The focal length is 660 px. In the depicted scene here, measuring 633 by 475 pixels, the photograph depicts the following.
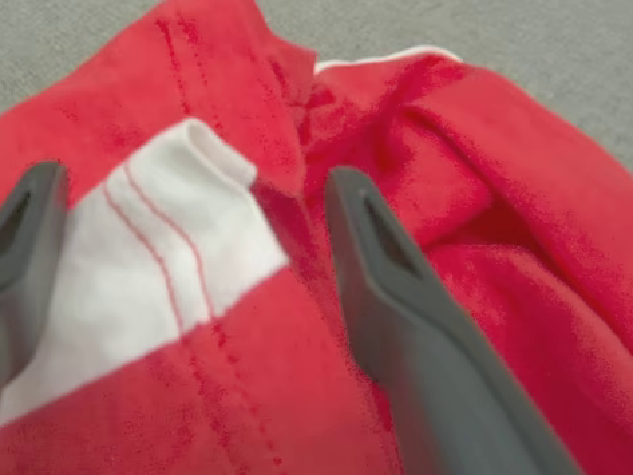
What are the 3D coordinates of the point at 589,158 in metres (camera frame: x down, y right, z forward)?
(-0.019, 0.061, 0.159)

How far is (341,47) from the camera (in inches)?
9.59

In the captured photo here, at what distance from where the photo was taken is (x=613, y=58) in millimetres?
255

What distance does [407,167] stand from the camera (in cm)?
16.2

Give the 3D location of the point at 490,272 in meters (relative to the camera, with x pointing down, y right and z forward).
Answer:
(0.007, 0.036, 0.150)

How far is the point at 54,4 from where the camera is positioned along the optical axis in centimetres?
24.9

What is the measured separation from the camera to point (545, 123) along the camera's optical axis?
0.540 ft

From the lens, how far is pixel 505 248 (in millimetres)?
153

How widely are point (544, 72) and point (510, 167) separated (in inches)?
4.20

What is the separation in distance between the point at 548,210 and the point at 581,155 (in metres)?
0.020

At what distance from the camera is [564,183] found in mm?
153

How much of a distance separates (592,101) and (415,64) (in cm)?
8.9

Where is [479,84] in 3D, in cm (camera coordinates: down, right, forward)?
(-3.9, 4.0, 17.0)

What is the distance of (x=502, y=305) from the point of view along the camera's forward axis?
144 millimetres

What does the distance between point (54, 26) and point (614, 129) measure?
20.7cm

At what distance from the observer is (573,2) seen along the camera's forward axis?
0.934 feet
